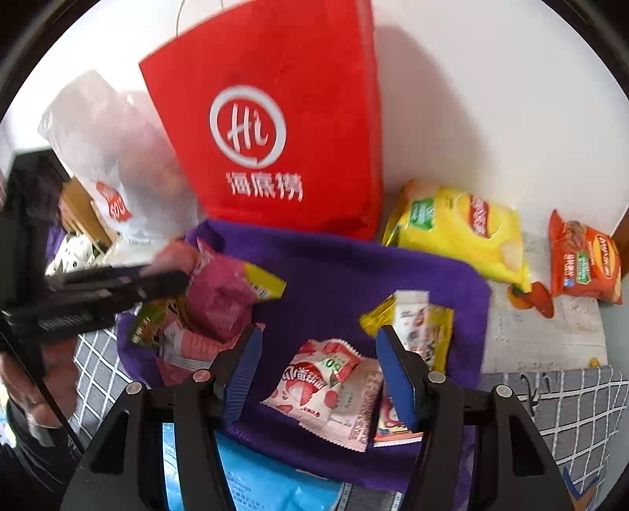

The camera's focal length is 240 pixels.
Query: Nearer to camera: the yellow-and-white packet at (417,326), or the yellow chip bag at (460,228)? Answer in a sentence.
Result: The yellow-and-white packet is the nearer one.
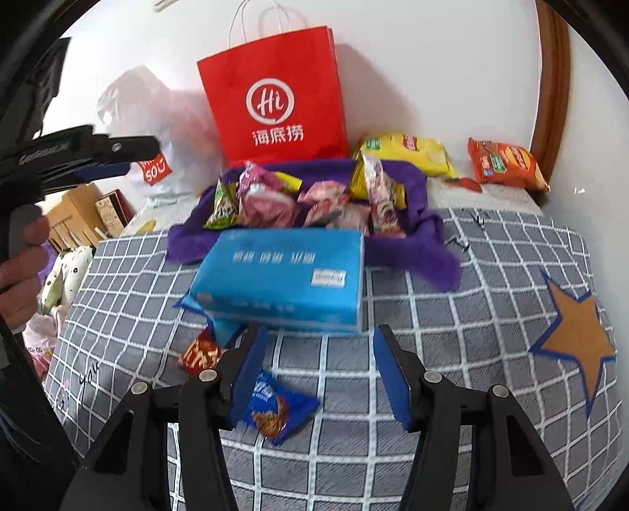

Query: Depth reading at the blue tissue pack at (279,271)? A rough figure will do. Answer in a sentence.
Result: It's roughly 199 millimetres from the lens.
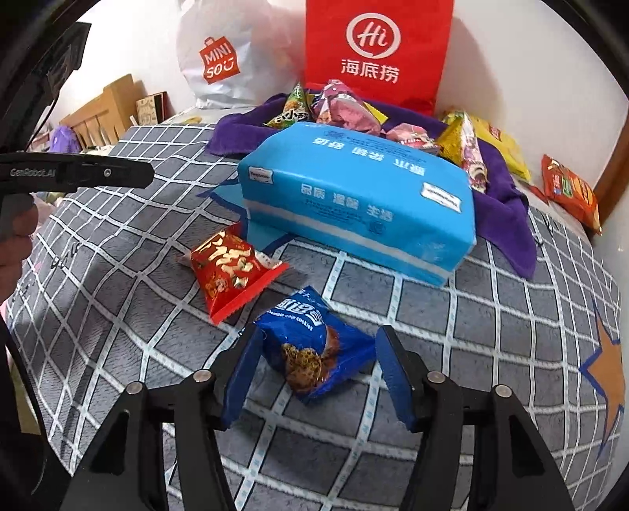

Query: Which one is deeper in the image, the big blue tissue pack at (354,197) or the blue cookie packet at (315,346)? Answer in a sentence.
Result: The big blue tissue pack lies farther out.
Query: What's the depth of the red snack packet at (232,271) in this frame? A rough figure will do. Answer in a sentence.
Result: The camera is 135 millimetres from the red snack packet at (232,271).
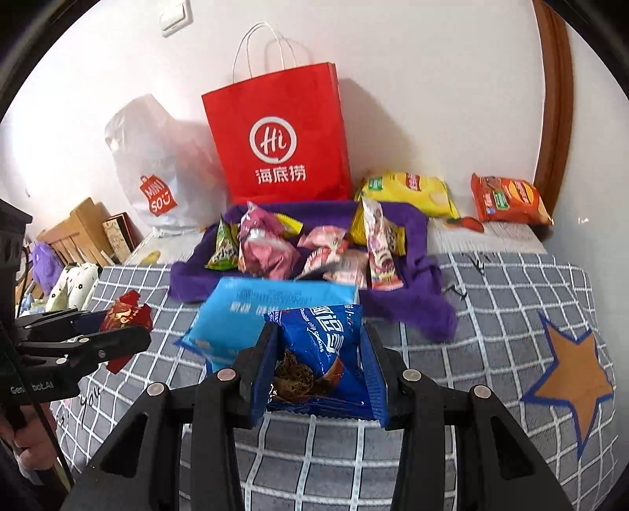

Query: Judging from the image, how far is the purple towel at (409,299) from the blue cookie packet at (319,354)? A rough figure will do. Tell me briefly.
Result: 160 millimetres
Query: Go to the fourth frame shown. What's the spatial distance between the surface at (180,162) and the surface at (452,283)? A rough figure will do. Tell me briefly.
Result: Somewhere around 491 millimetres.
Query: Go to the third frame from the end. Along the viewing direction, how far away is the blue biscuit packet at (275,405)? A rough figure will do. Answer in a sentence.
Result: The depth is 164 millimetres.
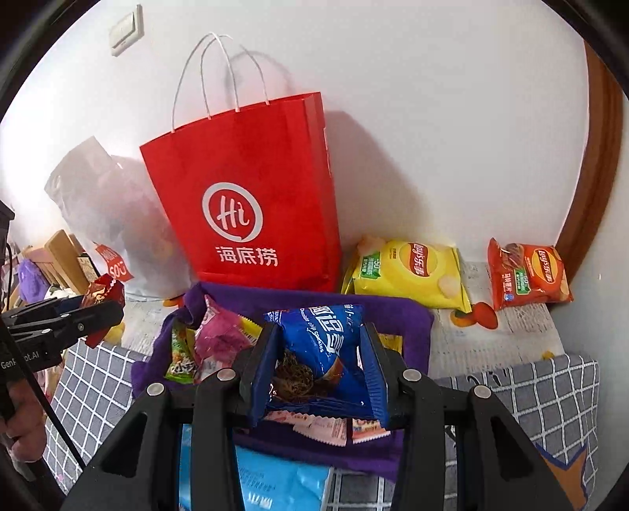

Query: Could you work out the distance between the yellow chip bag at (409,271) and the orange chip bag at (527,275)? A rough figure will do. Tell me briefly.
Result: Just about 213 millimetres.
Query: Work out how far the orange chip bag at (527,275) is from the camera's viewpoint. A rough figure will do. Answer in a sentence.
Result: The depth is 284 millimetres.
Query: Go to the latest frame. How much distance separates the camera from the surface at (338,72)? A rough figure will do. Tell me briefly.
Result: 231 millimetres.
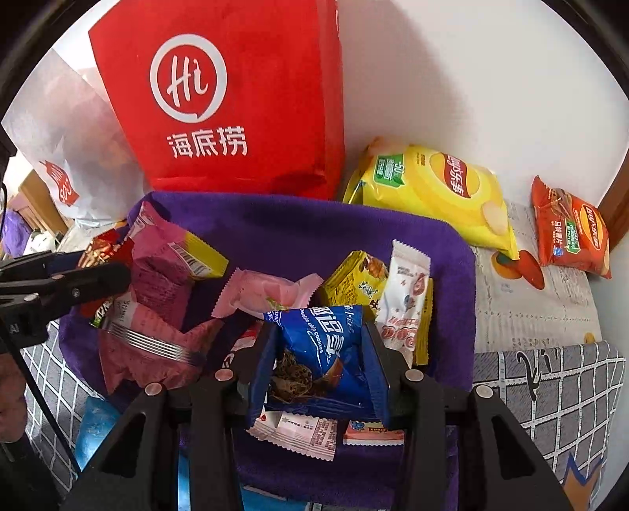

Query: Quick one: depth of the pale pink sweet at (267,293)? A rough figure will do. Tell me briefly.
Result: 158 millimetres or so.
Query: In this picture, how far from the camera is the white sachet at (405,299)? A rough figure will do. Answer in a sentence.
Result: The depth is 121 millimetres.
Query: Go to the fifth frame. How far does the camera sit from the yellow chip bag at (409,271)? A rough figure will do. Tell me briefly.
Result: Around 323 millimetres.
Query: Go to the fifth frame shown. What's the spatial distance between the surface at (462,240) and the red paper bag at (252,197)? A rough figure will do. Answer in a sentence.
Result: I get 338 millimetres.
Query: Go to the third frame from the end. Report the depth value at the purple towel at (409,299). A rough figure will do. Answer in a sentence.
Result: The purple towel at (409,299) sits about 233 millimetres away.
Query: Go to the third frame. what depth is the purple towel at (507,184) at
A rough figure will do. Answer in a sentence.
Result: I'd estimate 191 millimetres.
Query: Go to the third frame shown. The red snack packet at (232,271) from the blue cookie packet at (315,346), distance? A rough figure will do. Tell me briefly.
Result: Around 66 millimetres.
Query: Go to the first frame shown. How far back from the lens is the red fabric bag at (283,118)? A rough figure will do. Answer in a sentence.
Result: Its depth is about 167 millimetres.
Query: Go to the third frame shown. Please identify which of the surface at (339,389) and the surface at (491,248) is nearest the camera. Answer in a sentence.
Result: It's the surface at (339,389).
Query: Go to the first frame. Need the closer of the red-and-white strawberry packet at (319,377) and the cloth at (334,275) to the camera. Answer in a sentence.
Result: The red-and-white strawberry packet is closer to the camera.
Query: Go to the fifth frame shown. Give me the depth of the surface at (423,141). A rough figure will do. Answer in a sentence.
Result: The camera is 276 millimetres from the surface at (423,141).
